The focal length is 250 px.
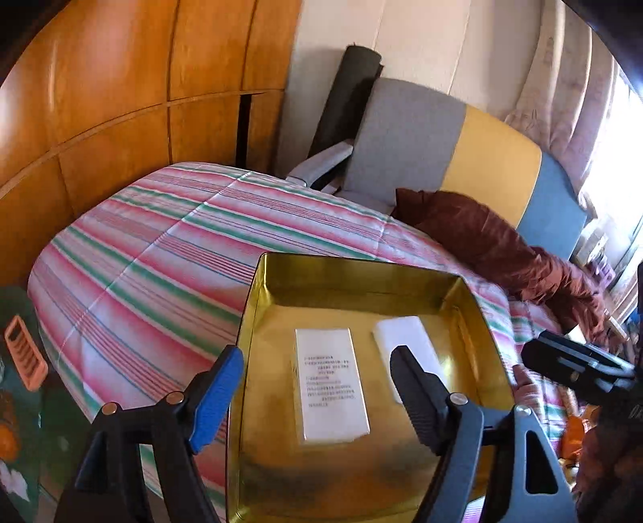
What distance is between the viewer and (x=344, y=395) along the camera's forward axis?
0.578 ft

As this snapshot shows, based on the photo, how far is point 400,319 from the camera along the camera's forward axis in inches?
10.85

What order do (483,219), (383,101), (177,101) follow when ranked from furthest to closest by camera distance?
(383,101) → (177,101) → (483,219)

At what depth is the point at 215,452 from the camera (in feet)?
0.54

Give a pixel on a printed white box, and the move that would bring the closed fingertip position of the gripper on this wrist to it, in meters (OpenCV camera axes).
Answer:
(331, 382), offset (0.012, 0.044, 0.052)

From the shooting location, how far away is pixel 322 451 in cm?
18.3

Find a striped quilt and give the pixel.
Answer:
(160, 249)

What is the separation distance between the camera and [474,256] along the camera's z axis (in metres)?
0.40

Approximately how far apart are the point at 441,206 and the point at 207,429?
60.5cm

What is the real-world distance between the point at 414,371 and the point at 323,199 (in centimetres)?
44.8

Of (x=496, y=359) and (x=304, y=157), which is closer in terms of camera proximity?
(x=496, y=359)

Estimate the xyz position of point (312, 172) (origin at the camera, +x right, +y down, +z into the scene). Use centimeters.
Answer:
(-1.0, -30.0, 64.1)

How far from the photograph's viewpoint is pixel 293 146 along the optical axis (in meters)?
1.24

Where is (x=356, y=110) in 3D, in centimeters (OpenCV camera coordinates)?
(17.2, -72.1, 85.9)

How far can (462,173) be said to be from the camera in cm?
76.4

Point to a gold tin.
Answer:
(257, 305)

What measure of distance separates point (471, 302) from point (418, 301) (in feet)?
0.26

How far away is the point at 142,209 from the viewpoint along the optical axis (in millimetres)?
377

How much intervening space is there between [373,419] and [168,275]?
300mm
